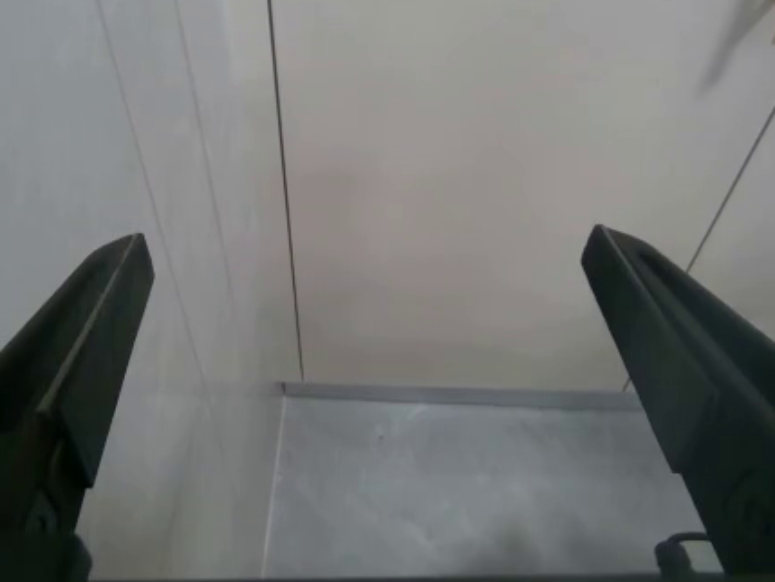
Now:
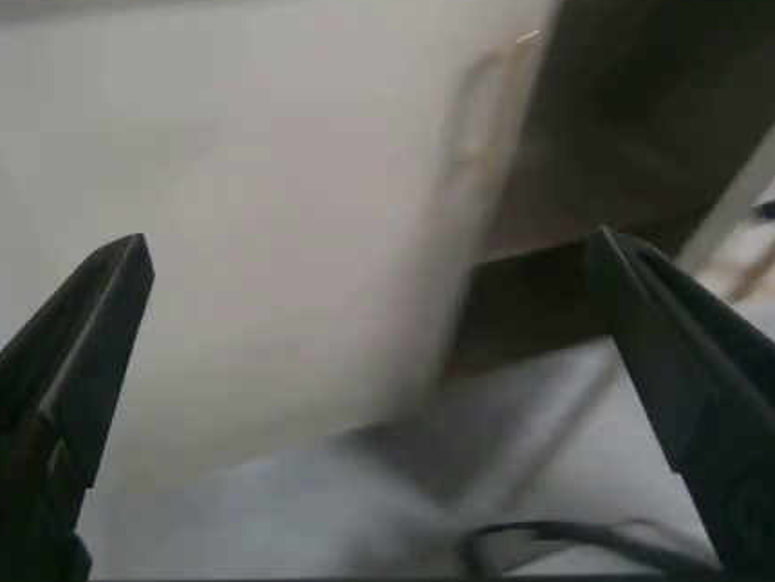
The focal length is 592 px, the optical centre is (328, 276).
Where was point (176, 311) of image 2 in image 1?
[400, 133]
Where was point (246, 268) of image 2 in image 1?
[485, 95]
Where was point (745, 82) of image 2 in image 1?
out of view
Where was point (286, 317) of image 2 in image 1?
[509, 188]
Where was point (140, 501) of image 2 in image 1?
[298, 410]
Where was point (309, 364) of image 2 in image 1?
[517, 273]
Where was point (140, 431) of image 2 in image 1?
[324, 296]
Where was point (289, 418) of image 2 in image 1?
[476, 347]
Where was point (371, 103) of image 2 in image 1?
out of view
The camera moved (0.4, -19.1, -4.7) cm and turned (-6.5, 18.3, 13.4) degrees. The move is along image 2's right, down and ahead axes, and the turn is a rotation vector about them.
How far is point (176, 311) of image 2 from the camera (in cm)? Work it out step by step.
Same point in image 1: (400, 133)
Lens distortion: small
Corrected for the turn = (400, 133) rotated by (6.5, -18.3, -13.4) degrees = (164, 65)
Disparity in y = 65 - 311 = -246 px
Pixels from centre = 65 - 276 = -211 px
Depth = (focal length × move down - pixels from centre × move ahead) / disparity = (592 × (-19.1) - (-211) × (-4.7)) / (-246) = (-11307.2 - 991.7) / (-246) = -12298.9 / (-246) = 50.0 cm
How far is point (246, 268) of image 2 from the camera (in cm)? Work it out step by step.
Same point in image 1: (485, 95)
Lens distortion: small
Corrected for the turn = (485, 95) rotated by (6.5, -18.3, -13.4) degrees = (241, 13)
Disparity in y = 13 - 268 = -255 px
Pixels from centre = 13 - 276 = -263 px
Depth = (focal length × move down - pixels from centre × move ahead) / disparity = (592 × (-19.1) - (-263) × (-4.7)) / (-255) = (-11307.2 - 1236.1) / (-255) = -12543.3 / (-255) = 49.2 cm
